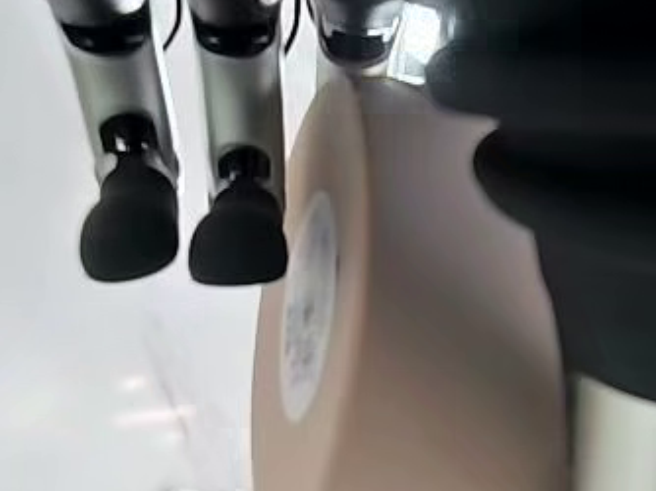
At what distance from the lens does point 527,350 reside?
88 mm

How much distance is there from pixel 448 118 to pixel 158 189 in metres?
0.06

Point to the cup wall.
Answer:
(407, 389)

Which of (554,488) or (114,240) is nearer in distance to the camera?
(554,488)

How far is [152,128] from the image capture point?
130mm

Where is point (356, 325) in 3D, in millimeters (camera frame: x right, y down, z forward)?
(4, 12, 94)

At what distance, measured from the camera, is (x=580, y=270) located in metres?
0.07

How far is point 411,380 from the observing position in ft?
0.30

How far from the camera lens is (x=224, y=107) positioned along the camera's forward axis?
0.13m

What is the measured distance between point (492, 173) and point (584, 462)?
0.04 meters

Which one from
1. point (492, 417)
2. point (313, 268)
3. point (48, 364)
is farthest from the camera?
point (48, 364)

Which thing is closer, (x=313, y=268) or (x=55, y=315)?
(x=313, y=268)

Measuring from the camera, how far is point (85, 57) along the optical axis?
0.12 metres

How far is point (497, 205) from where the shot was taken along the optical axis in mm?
77

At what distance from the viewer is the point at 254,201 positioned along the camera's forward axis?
0.12 m

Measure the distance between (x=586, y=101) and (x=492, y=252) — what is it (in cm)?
3.4

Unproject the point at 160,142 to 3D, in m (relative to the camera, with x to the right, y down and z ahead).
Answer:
(-0.035, -0.021, 0.131)

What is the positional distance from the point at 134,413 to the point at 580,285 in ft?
2.29
